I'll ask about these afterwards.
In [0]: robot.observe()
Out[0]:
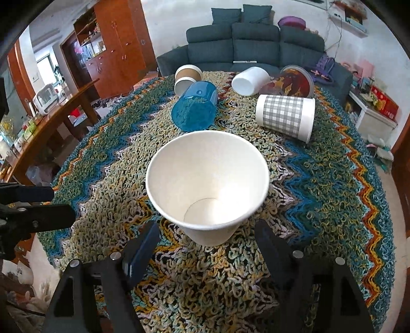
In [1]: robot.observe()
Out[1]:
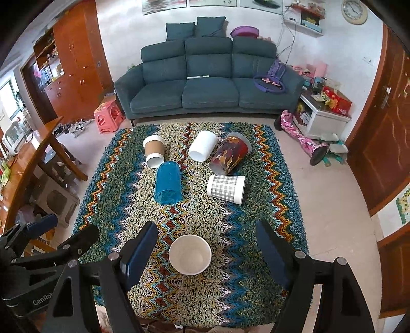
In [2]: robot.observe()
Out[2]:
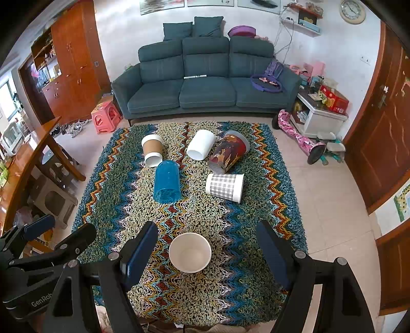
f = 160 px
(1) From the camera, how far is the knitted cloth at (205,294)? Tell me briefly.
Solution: Its depth is about 25.8 cm.
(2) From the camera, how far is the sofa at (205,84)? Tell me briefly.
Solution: That's 147.6 cm.
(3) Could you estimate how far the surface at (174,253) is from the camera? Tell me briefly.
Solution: About 25.0 cm from the camera.
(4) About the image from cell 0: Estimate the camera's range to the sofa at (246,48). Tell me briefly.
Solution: About 130.0 cm.
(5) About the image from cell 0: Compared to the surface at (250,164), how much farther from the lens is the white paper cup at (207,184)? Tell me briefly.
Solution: Depth difference is 3.3 cm.
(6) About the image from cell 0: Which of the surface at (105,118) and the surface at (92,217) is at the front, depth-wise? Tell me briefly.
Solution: Closer: the surface at (92,217)
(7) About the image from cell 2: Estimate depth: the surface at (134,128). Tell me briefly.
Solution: 57.7 cm.
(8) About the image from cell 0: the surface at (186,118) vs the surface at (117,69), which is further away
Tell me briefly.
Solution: The surface at (117,69).
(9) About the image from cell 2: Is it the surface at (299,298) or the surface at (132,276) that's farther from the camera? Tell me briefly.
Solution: I'd go with the surface at (132,276).
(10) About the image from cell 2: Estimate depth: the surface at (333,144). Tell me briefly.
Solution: It's about 118.9 cm away.
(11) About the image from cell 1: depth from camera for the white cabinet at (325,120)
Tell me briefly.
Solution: Roughly 119.7 cm from the viewpoint.
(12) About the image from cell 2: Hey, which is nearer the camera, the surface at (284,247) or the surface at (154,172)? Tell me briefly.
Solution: I'd say the surface at (284,247).
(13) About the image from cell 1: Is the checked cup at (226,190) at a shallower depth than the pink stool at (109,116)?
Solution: yes
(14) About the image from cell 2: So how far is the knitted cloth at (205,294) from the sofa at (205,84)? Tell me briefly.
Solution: Somewhere around 175.2 cm.
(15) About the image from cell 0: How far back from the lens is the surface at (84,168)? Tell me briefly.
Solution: That's 23.4 cm.
